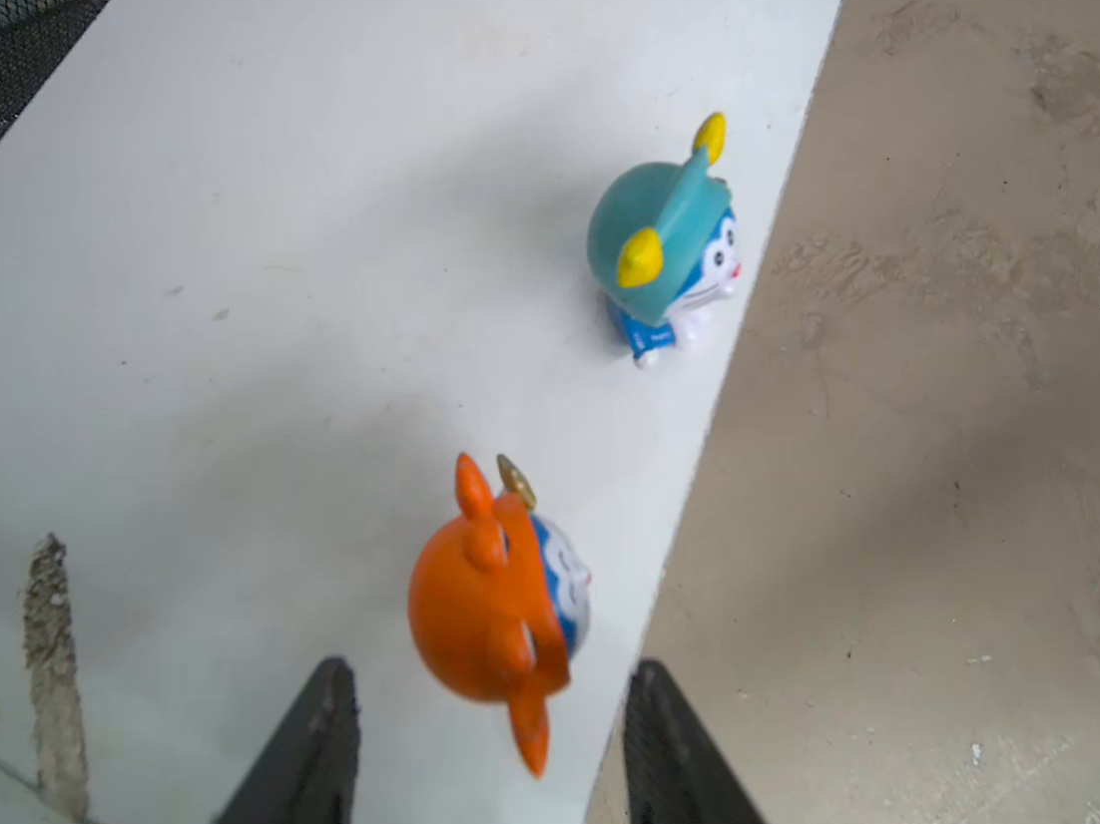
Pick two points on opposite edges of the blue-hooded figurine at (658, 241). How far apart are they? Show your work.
Real span ≈ 2.6 cm
Edges: (588, 249), (735, 233)
Span in the image = √((735 − 588)² + (249 − 233)²) = 148 px
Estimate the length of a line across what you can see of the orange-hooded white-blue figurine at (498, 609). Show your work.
Real span ≈ 2.7 cm
Edges: (411, 582), (584, 636)
Span in the image = √((584 − 411)² + (636 − 582)²) = 181 px
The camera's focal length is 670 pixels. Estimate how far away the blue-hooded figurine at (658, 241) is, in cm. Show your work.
Distance = focal length × real span ÷ span in the image = 670 × 2.6 ÷ 148 = 11.8 cm
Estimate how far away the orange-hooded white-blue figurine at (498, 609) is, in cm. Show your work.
Distance = focal length × real span ÷ span in the image = 670 × 2.7 ÷ 181 = 10.0 cm
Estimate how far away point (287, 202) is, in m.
0.171
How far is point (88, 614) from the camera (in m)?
0.138
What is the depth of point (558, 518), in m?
0.140
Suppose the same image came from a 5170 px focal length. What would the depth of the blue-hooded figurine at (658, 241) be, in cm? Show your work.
Distance = focal length × real span ÷ span in the image = 5170 × 2.6 ÷ 148 = 90.8 cm
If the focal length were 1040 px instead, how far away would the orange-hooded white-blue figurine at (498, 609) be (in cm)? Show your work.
Distance = focal length × real span ÷ span in the image = 1040 × 2.7 ÷ 181 = 15.5 cm
